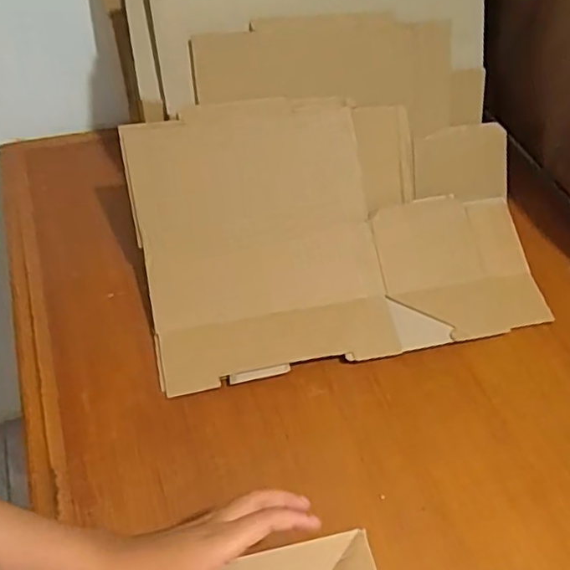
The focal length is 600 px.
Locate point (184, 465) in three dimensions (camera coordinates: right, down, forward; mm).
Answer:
(-98, 178, 588)

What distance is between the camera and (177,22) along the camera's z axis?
68.1 cm

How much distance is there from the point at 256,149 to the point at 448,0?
29.2 centimetres

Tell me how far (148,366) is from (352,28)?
0.458 metres

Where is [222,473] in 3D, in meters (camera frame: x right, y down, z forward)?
(-0.061, 0.185, 0.583)

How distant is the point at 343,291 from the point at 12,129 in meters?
0.607

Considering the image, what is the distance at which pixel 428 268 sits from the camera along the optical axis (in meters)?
0.724

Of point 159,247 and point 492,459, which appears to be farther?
point 159,247

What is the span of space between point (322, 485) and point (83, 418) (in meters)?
0.253

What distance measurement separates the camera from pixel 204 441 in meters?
0.605

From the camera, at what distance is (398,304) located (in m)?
0.702

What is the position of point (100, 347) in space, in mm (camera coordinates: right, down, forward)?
(-205, 71, 682)

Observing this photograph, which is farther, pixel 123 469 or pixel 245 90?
pixel 245 90

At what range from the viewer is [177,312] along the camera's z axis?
0.684 meters

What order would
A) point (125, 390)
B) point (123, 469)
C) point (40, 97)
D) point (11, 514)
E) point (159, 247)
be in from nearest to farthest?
point (11, 514), point (123, 469), point (125, 390), point (159, 247), point (40, 97)

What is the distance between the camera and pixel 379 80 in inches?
29.27

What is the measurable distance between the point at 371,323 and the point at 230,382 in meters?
0.174

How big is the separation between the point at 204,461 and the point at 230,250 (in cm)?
25.0

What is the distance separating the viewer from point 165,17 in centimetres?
68.1

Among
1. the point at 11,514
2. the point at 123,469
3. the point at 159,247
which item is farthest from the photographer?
the point at 159,247

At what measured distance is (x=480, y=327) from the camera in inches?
27.25

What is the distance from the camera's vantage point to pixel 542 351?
2.223 ft

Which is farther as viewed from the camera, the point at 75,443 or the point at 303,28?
the point at 303,28
